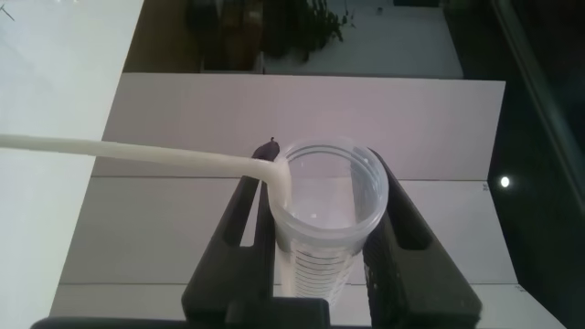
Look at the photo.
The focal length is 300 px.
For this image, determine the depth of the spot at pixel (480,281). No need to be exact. 106 centimetres or so.
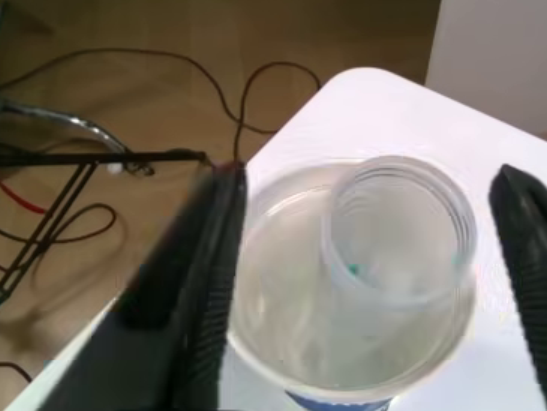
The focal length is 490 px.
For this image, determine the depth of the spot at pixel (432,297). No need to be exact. 13 centimetres or so.
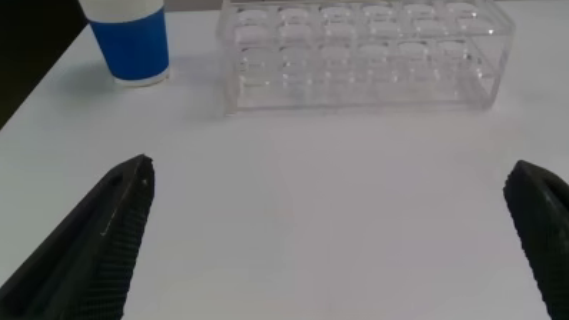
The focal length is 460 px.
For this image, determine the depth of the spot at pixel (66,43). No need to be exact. 238 centimetres or so.
